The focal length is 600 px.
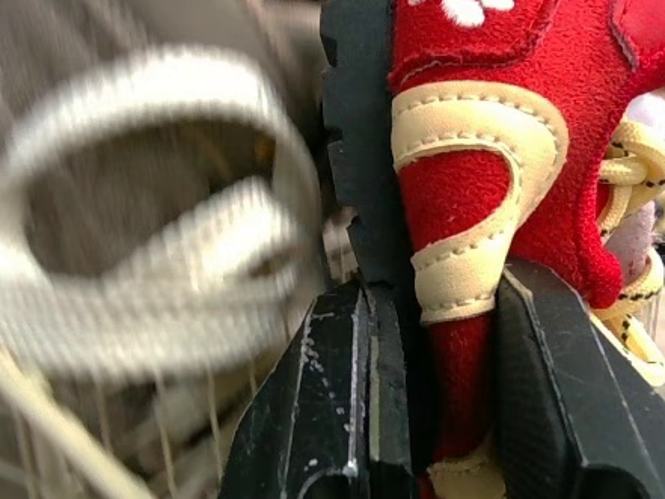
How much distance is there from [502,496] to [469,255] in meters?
0.036

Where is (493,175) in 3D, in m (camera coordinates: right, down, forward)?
(0.022, -0.010, 0.079)

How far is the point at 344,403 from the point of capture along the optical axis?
0.064 metres

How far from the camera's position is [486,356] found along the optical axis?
8.1cm

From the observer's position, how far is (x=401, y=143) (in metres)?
0.084

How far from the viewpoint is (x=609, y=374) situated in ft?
0.205

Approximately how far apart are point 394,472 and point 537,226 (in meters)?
0.044

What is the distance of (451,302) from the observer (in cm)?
7.9

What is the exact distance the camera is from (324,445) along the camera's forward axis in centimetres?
6.0

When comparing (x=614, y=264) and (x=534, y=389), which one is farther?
(x=614, y=264)

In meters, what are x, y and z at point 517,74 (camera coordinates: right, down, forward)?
(0.026, -0.025, 0.081)

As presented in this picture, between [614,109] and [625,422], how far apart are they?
4.8 cm

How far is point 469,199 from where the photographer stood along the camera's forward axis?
0.079m

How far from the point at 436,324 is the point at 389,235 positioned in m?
0.016

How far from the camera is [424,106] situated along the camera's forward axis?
82mm

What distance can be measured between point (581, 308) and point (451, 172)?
0.081 feet

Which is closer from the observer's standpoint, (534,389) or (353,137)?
(534,389)

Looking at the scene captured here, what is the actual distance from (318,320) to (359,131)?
33mm

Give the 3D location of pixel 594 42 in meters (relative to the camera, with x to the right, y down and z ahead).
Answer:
(0.038, -0.030, 0.083)

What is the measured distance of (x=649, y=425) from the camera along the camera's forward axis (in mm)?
58
